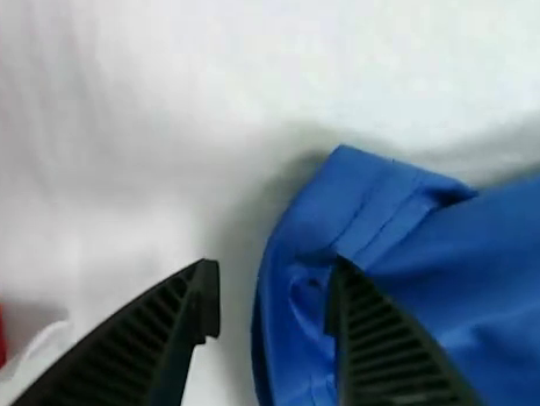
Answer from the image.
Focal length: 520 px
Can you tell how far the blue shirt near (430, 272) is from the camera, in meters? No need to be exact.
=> It's 0.14 m away.
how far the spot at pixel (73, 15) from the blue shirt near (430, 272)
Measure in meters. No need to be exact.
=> Roughly 0.11 m.
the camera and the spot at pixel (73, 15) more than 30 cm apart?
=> No.
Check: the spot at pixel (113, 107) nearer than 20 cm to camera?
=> Yes.
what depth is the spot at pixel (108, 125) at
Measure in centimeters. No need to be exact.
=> Roughly 13 cm.
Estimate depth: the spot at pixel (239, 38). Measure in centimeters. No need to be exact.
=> Maybe 12 cm.
